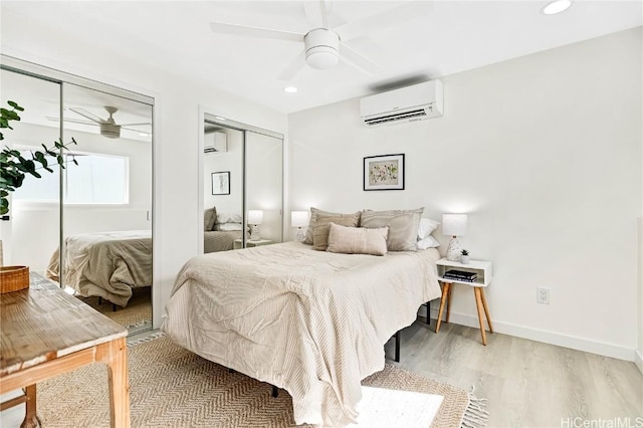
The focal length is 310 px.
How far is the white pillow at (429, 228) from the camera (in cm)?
308.6
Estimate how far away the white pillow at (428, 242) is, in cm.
305.7
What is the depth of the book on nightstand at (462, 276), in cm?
280.5
